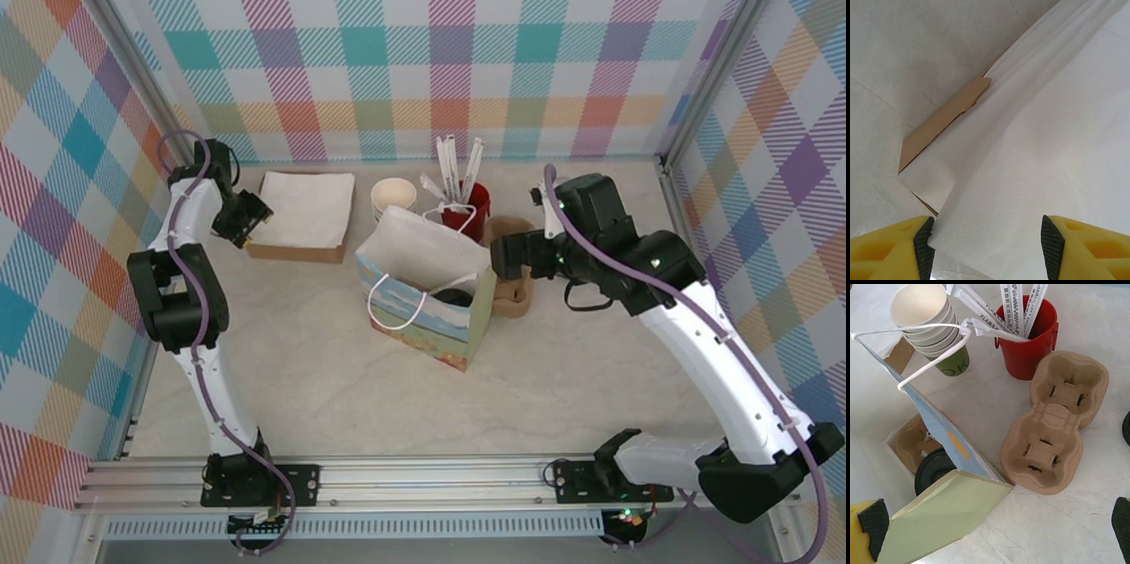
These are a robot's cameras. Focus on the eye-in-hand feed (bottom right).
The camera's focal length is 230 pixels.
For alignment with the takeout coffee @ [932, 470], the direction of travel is left.
